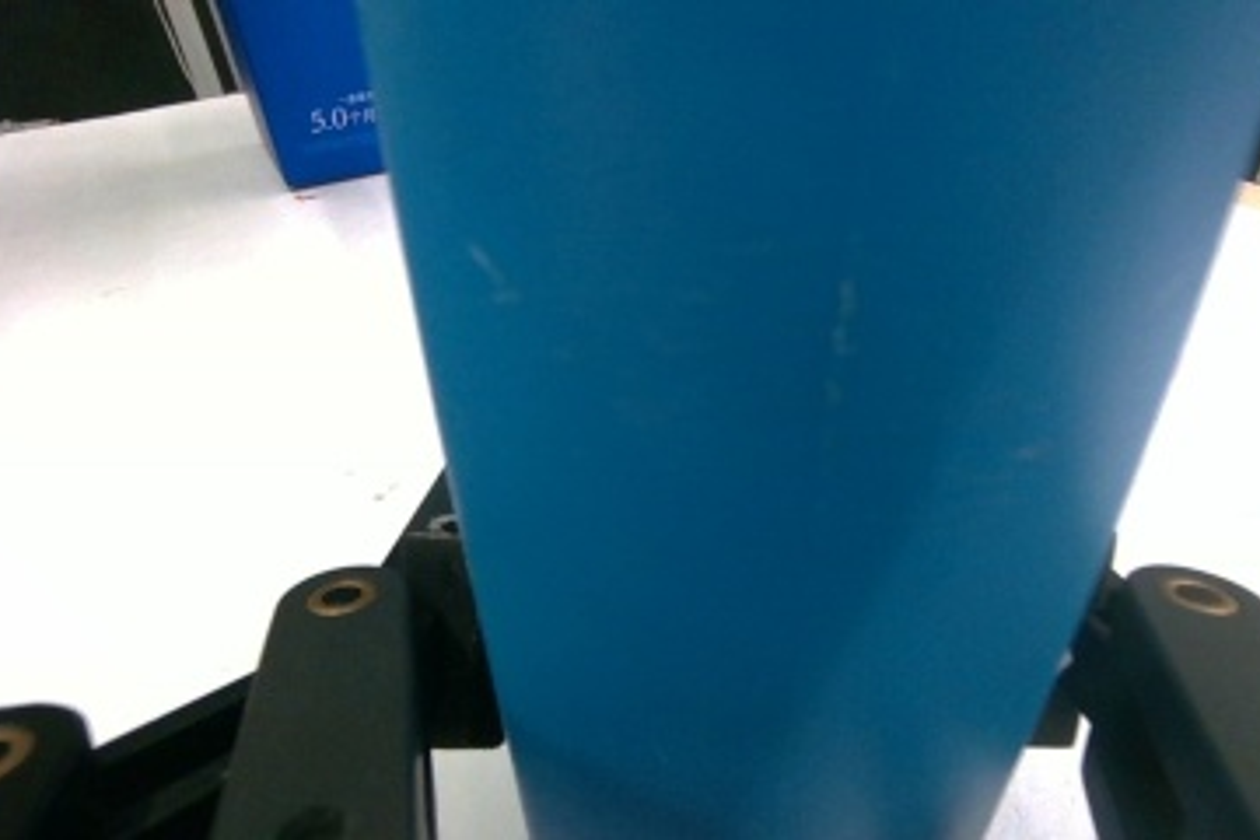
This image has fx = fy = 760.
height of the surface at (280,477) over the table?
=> Its height is 0 mm.
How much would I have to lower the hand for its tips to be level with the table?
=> The drop is 64 mm.
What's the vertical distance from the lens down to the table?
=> The camera is at 139 mm.
